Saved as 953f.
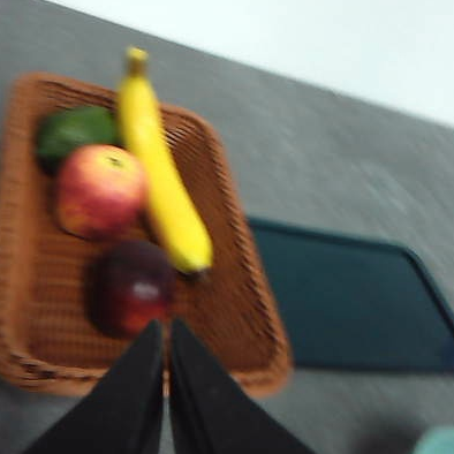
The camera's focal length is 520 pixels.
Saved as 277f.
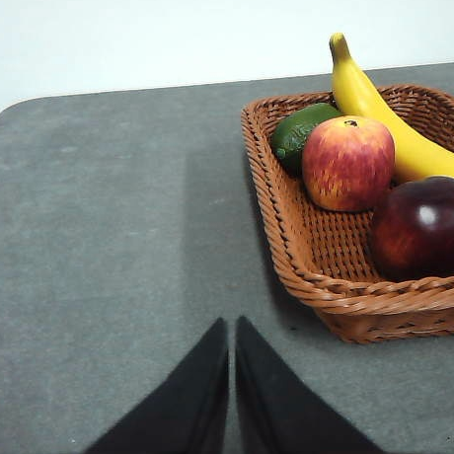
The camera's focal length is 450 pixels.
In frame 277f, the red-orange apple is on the right.
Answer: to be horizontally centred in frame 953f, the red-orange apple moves right.
